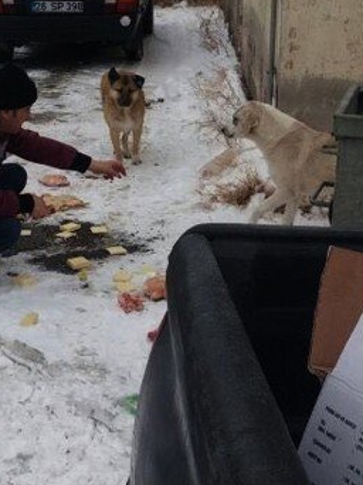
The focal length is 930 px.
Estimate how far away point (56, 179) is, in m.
7.15
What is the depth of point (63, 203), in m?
6.67
